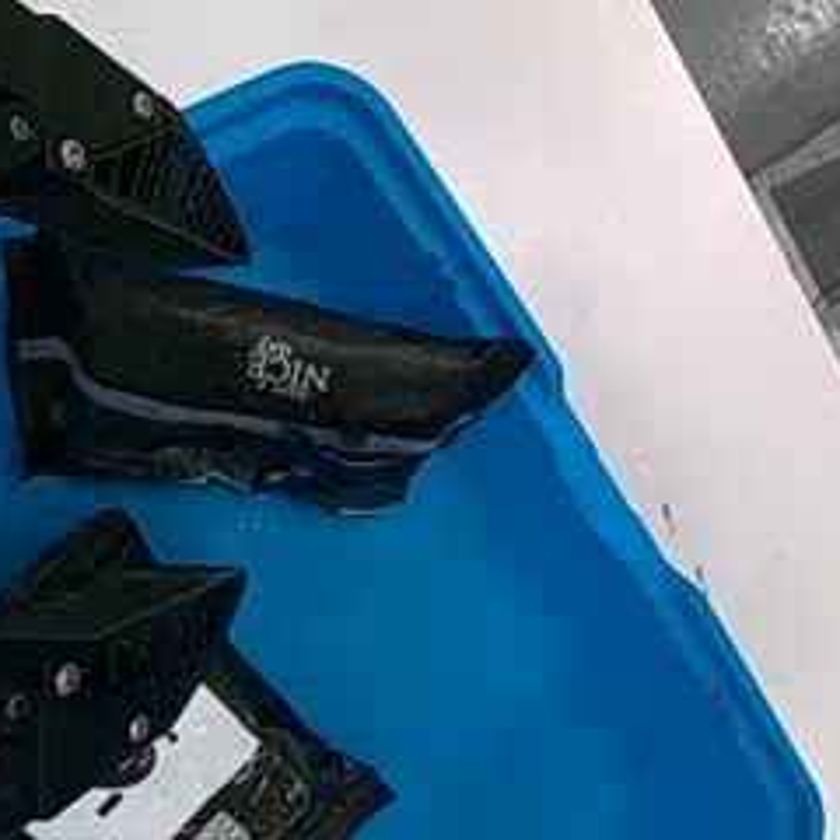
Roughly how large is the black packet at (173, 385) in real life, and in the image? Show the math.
True size ~ 12.1 cm
Edge pixels: (7, 348), (444, 445)
Size in the image = sqrt((444 - 7)**2 + (445 - 348)**2) = 448 px
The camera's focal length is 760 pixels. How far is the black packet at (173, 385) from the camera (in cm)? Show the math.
Distance = focal length * true size / size in the image = 760 * 12.1 / 448 = 20.5 cm
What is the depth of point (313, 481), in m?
0.237
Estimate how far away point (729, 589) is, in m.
0.363
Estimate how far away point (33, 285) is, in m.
0.188
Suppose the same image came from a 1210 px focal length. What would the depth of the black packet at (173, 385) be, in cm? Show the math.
Distance = focal length * true size / size in the image = 1210 * 12.1 / 448 = 32.7 cm
